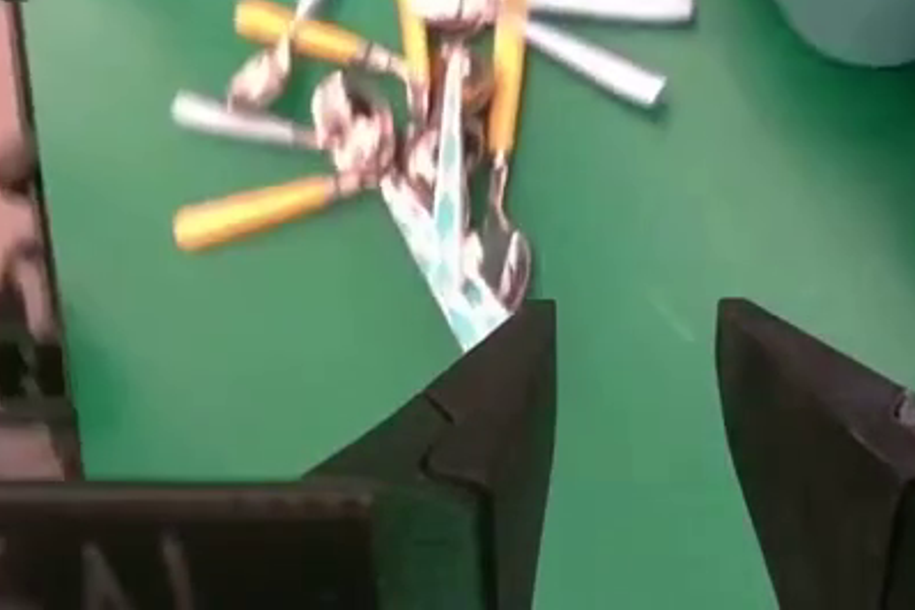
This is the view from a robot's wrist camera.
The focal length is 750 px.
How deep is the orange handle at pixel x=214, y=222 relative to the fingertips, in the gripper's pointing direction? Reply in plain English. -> Estimated 283 mm.
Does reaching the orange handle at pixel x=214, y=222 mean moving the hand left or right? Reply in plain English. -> Left, no doubt.
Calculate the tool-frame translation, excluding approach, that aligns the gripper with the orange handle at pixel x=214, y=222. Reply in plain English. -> Move 205 mm left and 97 mm down.
